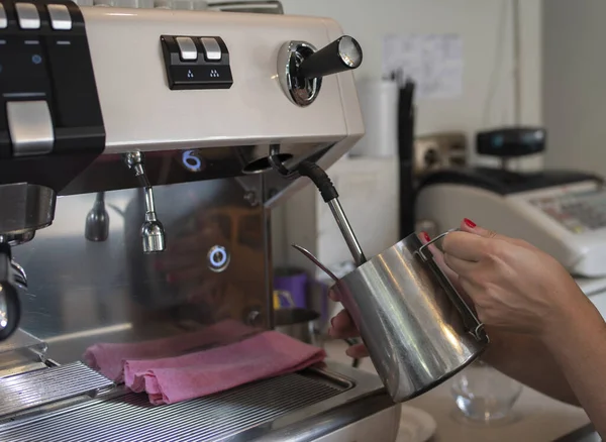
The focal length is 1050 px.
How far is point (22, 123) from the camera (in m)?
0.76
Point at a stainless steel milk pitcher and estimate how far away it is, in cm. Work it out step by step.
Position in the image: (410, 319)
Edge pixels: (378, 254), (444, 379)
Size in the image = sqrt((444 - 378)**2 + (379 - 254)**2) = 141 px
True size ~ 11.9 cm
Depth = focal length * true size / size in the image = 1050 * 11.9 / 141 = 88.6 cm
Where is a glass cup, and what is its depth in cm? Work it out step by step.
Position in the image: (485, 395)
Edge pixels: (452, 382), (514, 404)
Size in the image = sqrt((514 - 452)**2 + (404 - 382)**2) = 66 px
True size ~ 6.9 cm
Depth = focal length * true size / size in the image = 1050 * 6.9 / 66 = 109.8 cm
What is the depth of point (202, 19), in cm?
85.9
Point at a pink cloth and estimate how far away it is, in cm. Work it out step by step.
Position in the image: (219, 367)
Edge pixels: (126, 385), (320, 349)
Size in the image = sqrt((320 - 126)**2 + (385 - 349)**2) = 197 px
True size ~ 18.4 cm
Depth = focal length * true size / size in the image = 1050 * 18.4 / 197 = 98.1 cm
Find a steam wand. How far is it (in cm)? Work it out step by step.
Position in the image: (326, 197)
Edge pixels: (274, 145), (365, 261)
Size in the image = sqrt((365 - 274)**2 + (261 - 145)**2) = 147 px
True size ~ 12.7 cm
Depth = focal length * true size / size in the image = 1050 * 12.7 / 147 = 90.7 cm
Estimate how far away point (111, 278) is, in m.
1.00
